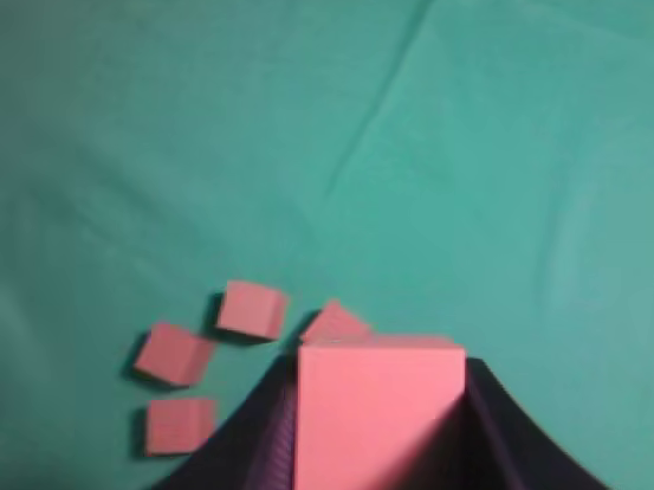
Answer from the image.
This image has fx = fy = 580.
Compared with the left side of the image, does the right side show less or more of the pink cube located at 174,355?
A) less B) more
A)

Looking at this photo, which side of the pink block located at 376,452 holds the pink cube located at 174,355, left or right?
A) right B) left
B)

If an editor dragged the two together until they overlapped, respecting occlusion by depth, which of the pink cube located at 174,355 or the pink block located at 376,452 would stay fully visible?
A) the pink block B) the pink cube
A)

